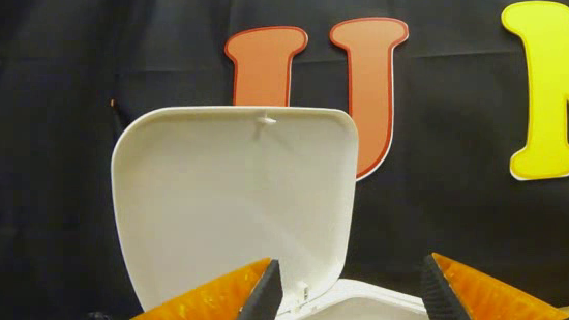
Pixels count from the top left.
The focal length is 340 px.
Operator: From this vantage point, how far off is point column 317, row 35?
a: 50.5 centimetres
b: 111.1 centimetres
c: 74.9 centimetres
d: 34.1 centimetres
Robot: a
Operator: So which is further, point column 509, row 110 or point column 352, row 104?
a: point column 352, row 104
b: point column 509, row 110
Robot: a
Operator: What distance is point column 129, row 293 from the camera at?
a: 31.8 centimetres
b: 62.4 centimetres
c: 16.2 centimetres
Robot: b
